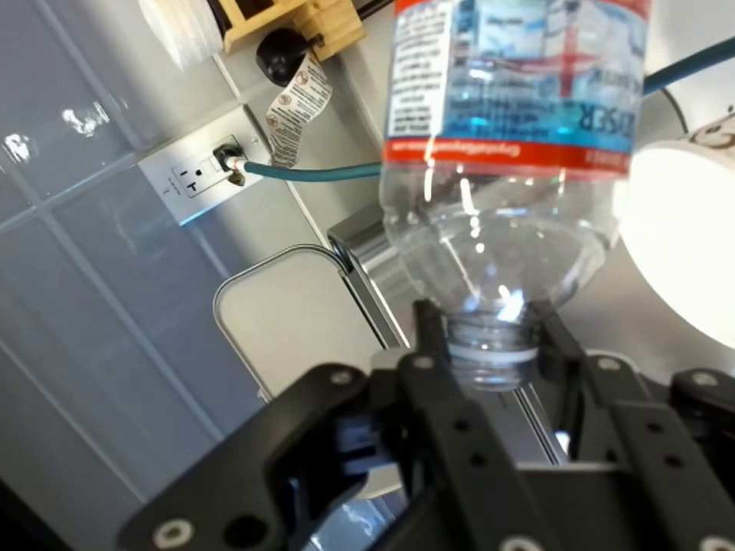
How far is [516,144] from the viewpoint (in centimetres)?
13.0

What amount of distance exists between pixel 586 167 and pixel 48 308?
1.749 feet

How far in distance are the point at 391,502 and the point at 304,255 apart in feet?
1.374

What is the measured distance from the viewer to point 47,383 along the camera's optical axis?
0.548 meters

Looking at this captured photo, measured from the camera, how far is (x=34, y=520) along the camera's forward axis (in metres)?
0.581

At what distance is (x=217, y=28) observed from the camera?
0.435 metres

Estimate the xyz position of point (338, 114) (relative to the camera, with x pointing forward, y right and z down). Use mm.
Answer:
(554, -29, -159)

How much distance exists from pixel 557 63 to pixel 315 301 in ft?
1.018

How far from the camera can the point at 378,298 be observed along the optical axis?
0.317 metres

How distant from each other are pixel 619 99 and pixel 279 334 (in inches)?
13.18

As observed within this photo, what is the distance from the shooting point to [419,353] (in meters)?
0.130

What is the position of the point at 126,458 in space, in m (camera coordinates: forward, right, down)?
(0.589, -0.250, 0.190)

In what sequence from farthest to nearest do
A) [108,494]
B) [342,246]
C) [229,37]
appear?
[108,494] > [229,37] > [342,246]

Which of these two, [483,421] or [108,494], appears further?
[108,494]

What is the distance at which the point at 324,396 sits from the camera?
11.2cm

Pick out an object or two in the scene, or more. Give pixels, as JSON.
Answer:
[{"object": "clear plastic bottle", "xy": [512, 115]}]

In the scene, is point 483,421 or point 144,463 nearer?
point 483,421

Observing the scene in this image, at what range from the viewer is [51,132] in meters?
0.494
